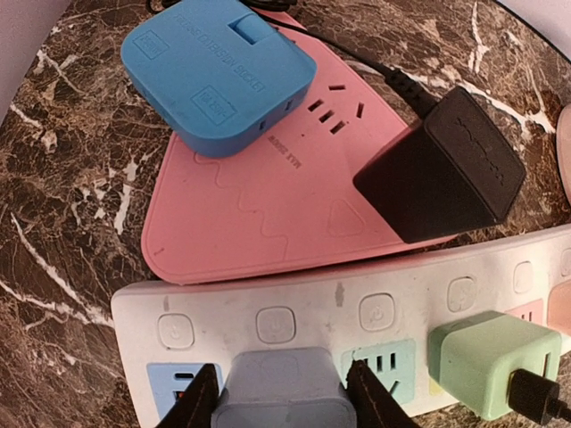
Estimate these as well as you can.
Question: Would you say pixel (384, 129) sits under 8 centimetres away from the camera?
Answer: no

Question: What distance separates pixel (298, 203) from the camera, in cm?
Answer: around 10.7 centimetres

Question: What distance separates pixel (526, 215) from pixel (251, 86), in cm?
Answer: around 18.0 centimetres

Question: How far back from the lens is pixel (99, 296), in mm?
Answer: around 145 millimetres

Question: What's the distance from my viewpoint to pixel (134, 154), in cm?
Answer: around 14.9 centimetres

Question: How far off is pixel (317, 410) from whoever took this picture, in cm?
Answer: around 6.7 centimetres

